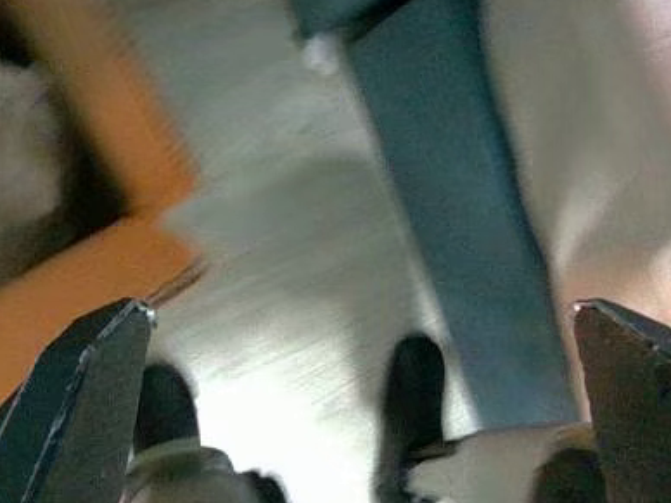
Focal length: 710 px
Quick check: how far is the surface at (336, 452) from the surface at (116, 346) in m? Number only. 0.619
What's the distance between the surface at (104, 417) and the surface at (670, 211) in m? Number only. 0.430
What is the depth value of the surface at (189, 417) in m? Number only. 0.562
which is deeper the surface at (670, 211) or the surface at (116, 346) surface at (670, 211)
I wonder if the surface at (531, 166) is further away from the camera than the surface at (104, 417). Yep.
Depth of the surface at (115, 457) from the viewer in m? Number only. 0.091
